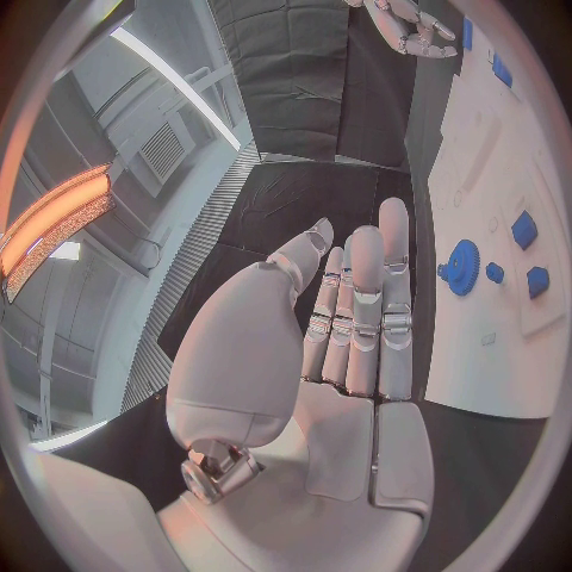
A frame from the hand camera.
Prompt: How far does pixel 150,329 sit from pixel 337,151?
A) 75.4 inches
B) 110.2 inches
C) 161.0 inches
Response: A

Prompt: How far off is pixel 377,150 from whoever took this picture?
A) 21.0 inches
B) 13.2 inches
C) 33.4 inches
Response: C

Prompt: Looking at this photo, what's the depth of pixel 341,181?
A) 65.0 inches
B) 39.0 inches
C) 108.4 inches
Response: B

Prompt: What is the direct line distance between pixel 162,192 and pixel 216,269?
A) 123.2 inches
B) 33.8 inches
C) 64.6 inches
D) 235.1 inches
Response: C

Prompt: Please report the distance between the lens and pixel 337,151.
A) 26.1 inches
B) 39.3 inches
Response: B

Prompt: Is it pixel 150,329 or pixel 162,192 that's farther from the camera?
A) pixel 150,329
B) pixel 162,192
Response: B

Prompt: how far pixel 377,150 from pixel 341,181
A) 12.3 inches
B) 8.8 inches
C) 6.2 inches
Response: A

